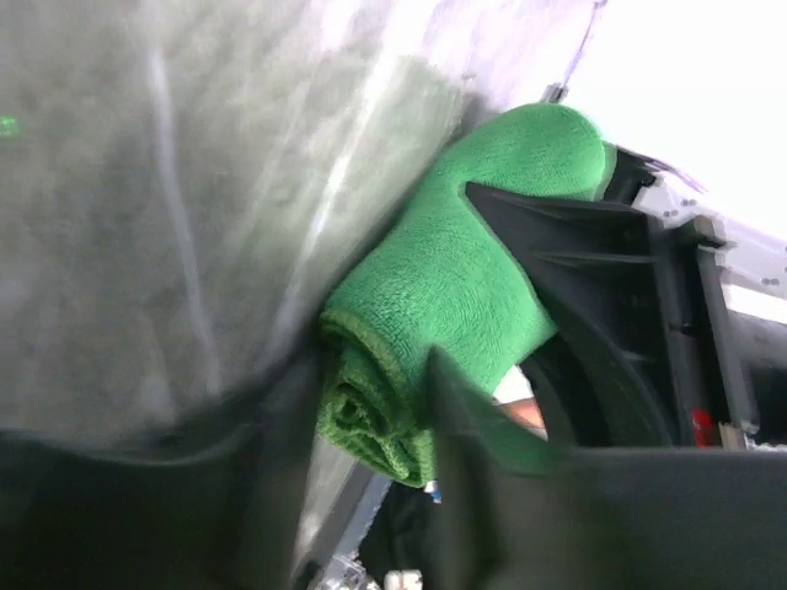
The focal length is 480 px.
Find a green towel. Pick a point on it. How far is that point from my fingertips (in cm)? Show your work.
Where the fingertips would meet: at (372, 355), depth ~ 14.9 cm
Green towel: at (438, 283), depth ~ 14.7 cm
Ahead = object depth - fingertip depth = 14.7 - 14.9 = -0.2 cm
Right of the fingertips ~ 2.0 cm
Down from the fingertips ~ -2.2 cm
Total distance = sqrt(ahead**2 + right**2 + down**2) = sqrt((-0.2)**2 + 2.0**2 + (-2.2)**2) = 3.0 cm
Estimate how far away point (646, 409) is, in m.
0.158
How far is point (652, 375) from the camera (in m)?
0.163
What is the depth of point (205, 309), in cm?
8.6
